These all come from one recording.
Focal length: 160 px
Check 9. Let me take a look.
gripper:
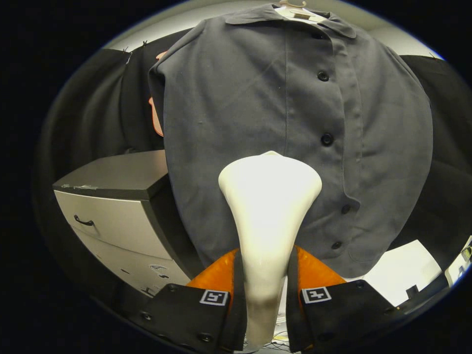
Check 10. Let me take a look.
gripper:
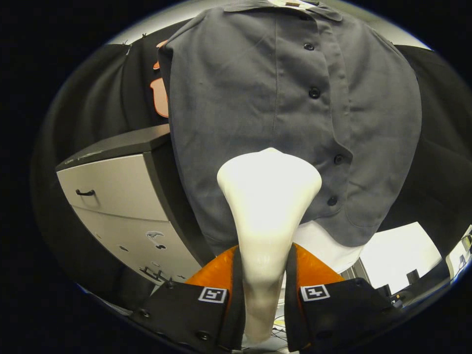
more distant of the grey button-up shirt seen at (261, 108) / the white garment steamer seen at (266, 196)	the grey button-up shirt
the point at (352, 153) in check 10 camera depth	190 mm
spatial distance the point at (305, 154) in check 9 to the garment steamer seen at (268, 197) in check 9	82 mm
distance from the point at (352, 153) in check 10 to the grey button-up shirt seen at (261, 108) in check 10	153 mm
